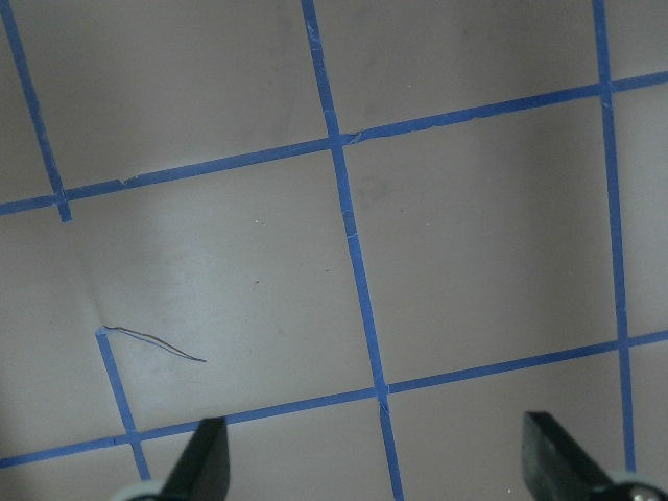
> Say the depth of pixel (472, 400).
approximately 47.6 cm
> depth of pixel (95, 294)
approximately 44.3 cm
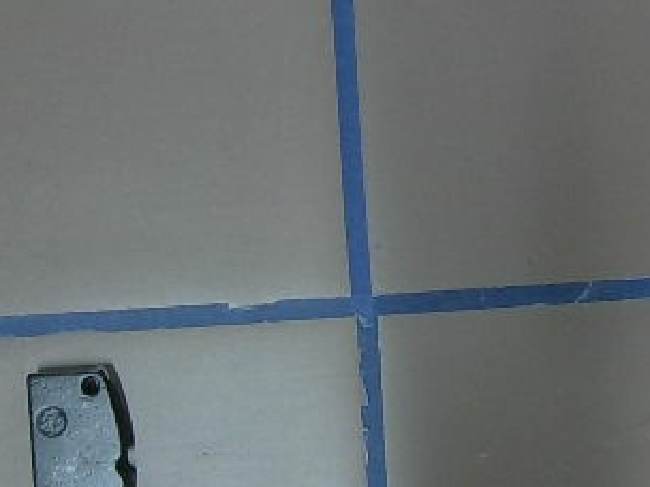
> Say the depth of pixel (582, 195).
approximately 45.7 cm
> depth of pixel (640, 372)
approximately 45.1 cm
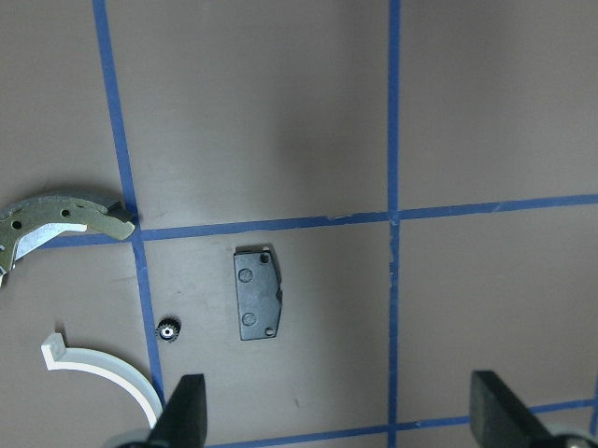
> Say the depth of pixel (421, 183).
approximately 42.6 cm
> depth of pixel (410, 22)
approximately 39.0 cm
